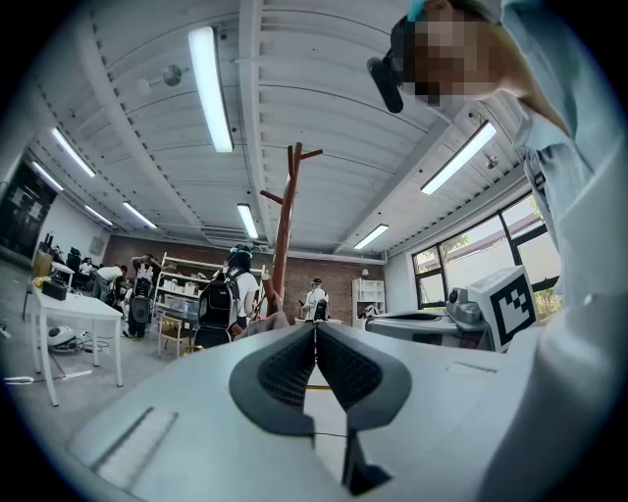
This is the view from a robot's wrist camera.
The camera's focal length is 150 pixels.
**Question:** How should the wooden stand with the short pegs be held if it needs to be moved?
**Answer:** Firmly by its main upright.

**Question:** Estimate depth: the bare branching post at (285, 235). Use feet. Digits only.
**Answer:** 1.2

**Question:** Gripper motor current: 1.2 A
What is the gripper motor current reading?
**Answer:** The gripper motor current is 1.2 A.

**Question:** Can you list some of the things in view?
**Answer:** There are several people, a white table, shelves, ceiling lights, windows, a brown wooden stand and a black-and-white marker.

**Question:** Depth to the spot at pixel (268, 251), please. Use feet. Digits only.
**Answer:** 13.8

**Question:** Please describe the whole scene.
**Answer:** This is a wide fisheye view of a busy indoor workspace with a white ceiling, long bright lights and a brick wall at the back. Dark gripper jaws are in the foreground, with a brown pegged stand rising behind them. Several people are around the room, and one in a light-coloured top is close by on the right.

